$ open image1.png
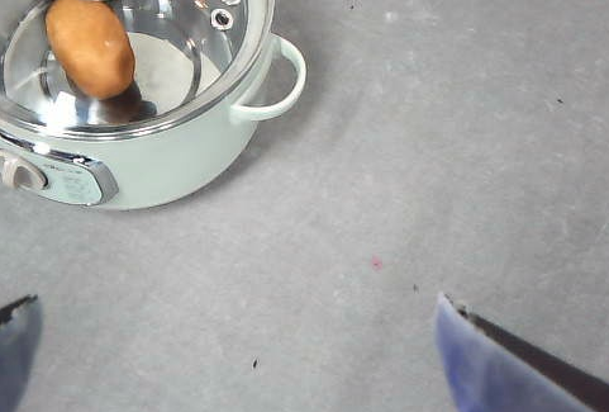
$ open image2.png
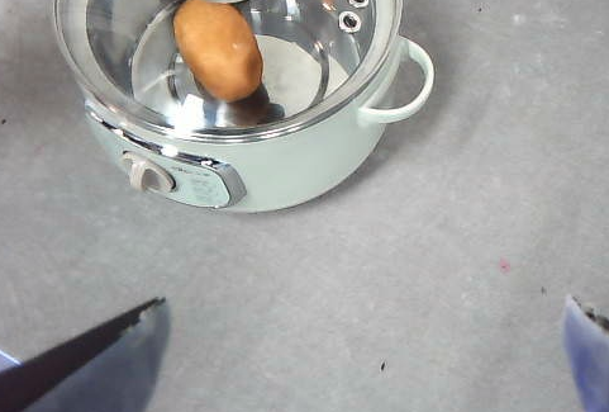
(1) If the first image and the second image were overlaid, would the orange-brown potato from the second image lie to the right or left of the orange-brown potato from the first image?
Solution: right
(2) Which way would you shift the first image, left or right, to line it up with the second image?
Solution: right
